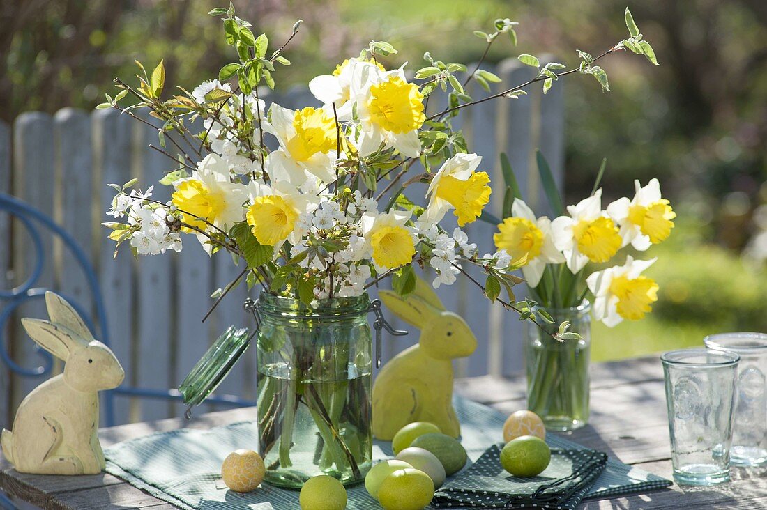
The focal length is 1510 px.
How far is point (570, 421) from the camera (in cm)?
170.6
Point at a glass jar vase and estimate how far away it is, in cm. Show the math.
Pixel: (314, 389)
Endpoints: (313, 304), (316, 474)
Span in the image = √((316 - 313)² + (474 - 304)²) = 170 px
True span ≈ 16.5 cm
Depth = focal length · true span / span in the image = 1510 · 16.5 / 170 = 146.6 cm
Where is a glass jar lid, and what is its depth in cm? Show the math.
Pixel: (214, 366)
Endpoints: (185, 403), (245, 328)
Span in the image = √((245 - 185)² + (403 - 328)²) = 96 px
True span ≈ 9.6 cm
Depth = focal length · true span / span in the image = 1510 · 9.6 / 96 = 151.0 cm
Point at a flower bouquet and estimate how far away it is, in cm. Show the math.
Pixel: (325, 217)
Endpoints: (268, 478), (371, 44)
Span in the image = √((371 - 268)² + (478 - 44)²) = 446 px
True span ≈ 41.4 cm
Depth = focal length · true span / span in the image = 1510 · 41.4 / 446 = 140.2 cm
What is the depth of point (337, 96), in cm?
140.5
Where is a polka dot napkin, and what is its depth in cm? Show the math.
Pixel: (524, 491)
Endpoints: (435, 494), (600, 472)
Span in the image = √((600 - 435)² + (494 - 472)²) = 166 px
True span ≈ 16.4 cm
Depth = focal length · true span / span in the image = 1510 · 16.4 / 166 = 149.2 cm
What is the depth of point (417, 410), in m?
1.644
